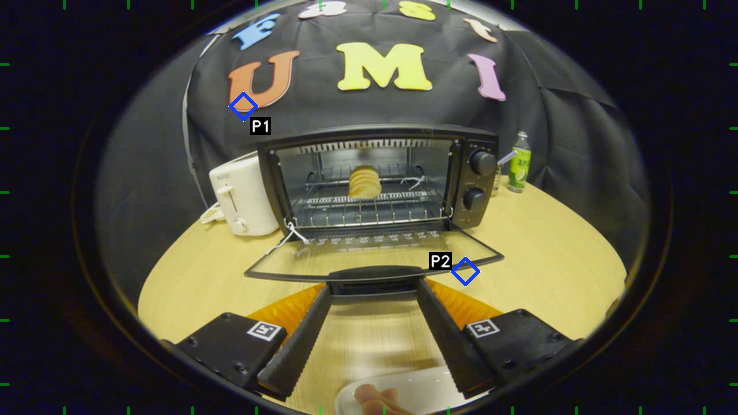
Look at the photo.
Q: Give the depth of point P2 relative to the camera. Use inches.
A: 8.8
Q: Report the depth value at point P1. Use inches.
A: 18.4
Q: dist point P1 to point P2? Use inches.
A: 34.4
